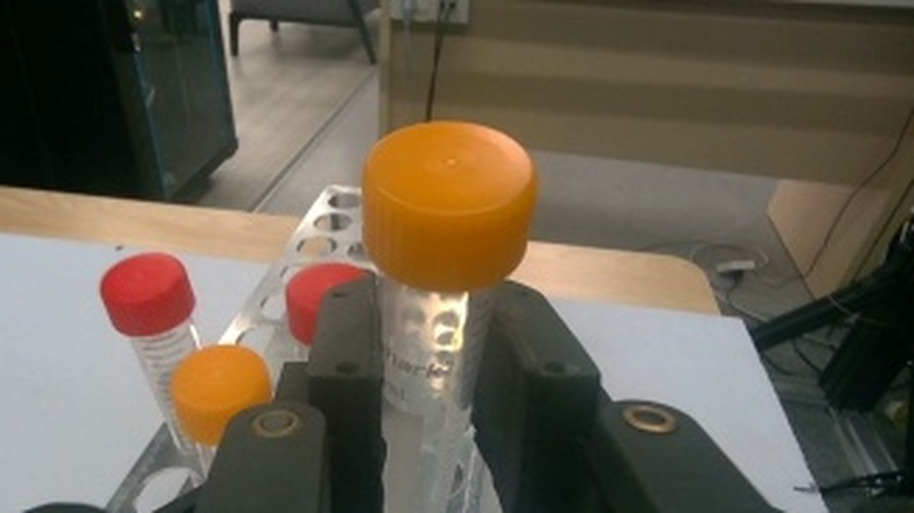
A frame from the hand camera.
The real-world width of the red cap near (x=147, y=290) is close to two centimetres.
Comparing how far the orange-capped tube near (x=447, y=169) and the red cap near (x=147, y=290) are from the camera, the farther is the red cap.
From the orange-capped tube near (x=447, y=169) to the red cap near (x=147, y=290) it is ten centimetres.
